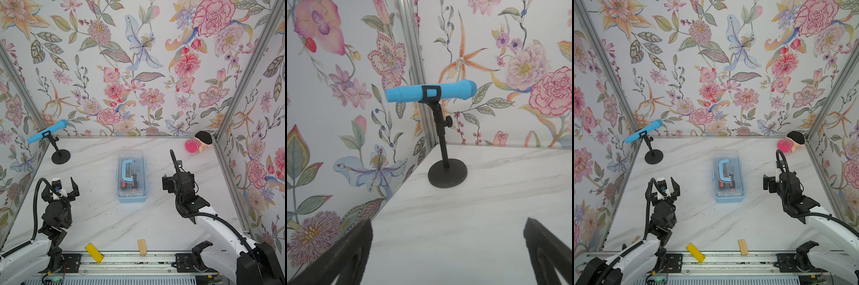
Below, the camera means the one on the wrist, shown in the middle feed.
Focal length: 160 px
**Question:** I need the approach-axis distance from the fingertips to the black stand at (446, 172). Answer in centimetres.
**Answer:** 29.2

